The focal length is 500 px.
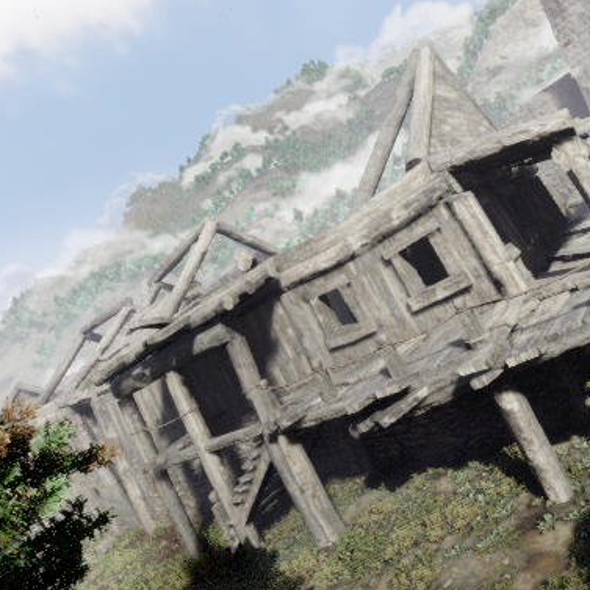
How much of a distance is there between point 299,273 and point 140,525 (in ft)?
42.7

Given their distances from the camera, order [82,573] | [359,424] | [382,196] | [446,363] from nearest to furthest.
[82,573] → [446,363] → [359,424] → [382,196]

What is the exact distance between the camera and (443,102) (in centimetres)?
1224

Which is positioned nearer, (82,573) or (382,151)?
(82,573)

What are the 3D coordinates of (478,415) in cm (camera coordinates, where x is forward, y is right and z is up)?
(978, 376, -248)

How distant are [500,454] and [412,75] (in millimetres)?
9535

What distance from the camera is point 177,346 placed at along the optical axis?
11296 mm

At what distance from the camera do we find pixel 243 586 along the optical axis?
10333 millimetres

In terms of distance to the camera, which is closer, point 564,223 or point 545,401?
point 545,401

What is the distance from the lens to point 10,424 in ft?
7.87

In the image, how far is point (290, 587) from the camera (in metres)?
9.12

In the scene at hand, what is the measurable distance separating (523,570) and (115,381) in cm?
1034

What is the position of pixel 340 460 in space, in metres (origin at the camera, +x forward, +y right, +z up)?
(12.04, 1.14, -4.11)

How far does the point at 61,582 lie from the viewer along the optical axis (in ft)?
13.2

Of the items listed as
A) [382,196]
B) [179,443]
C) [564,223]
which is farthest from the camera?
[564,223]

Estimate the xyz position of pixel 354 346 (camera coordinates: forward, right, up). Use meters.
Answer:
(11.27, 1.38, -1.20)

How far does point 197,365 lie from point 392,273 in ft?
22.2

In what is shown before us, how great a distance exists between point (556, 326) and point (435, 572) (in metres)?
3.99

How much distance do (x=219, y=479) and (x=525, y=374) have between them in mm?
7105

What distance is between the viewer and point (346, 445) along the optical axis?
11792mm

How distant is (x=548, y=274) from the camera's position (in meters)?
10.1

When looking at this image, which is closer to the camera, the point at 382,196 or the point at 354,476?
the point at 382,196

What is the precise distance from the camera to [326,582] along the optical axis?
27.4ft
